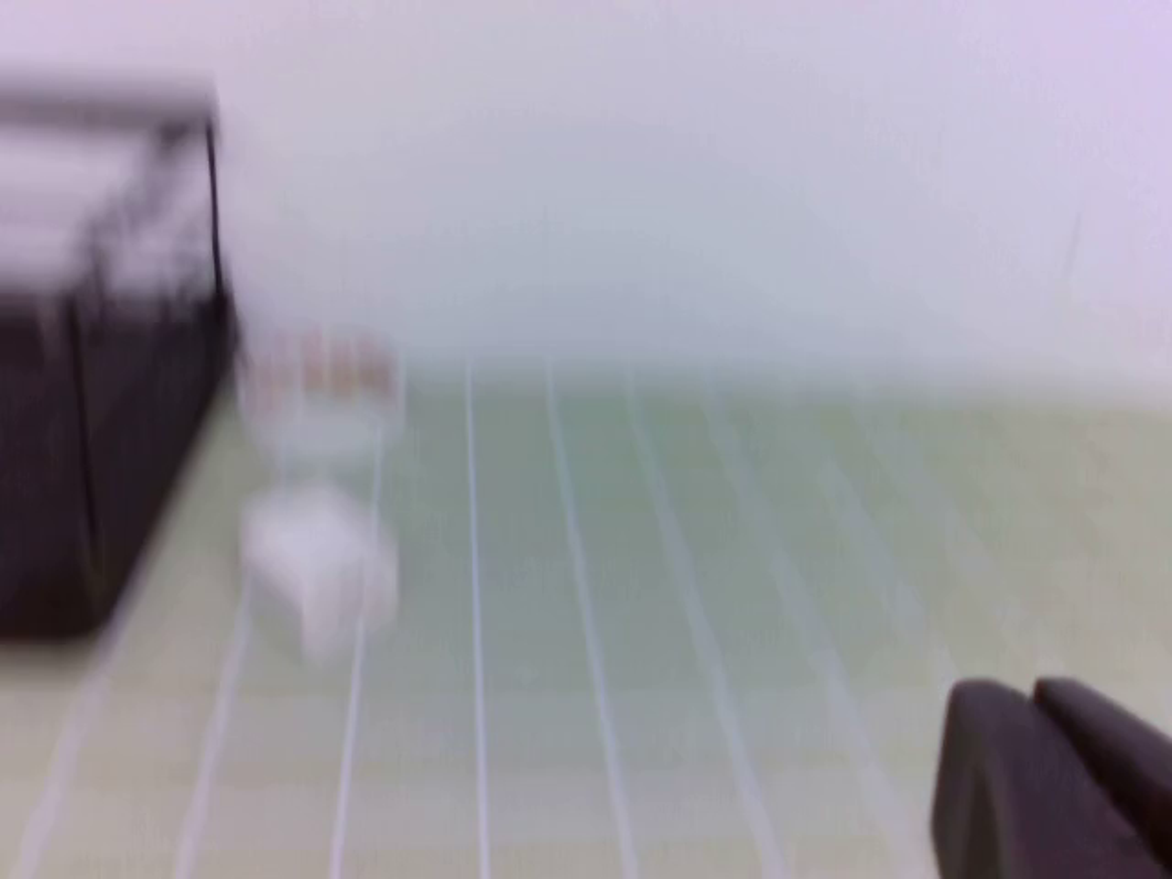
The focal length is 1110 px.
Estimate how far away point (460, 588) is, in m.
0.482
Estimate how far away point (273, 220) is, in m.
0.633
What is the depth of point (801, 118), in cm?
62.4
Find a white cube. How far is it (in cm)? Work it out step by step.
Pixel: (315, 553)
Edge pixels: (267, 598), (374, 524)
Span in pixels = √((374 - 267)² + (598 - 524)²) = 130 px
Physical span ≈ 5.2 cm
Depth = focal length × physical span / span in pixels = 1110 × 5.2 / 130 = 44.4 cm
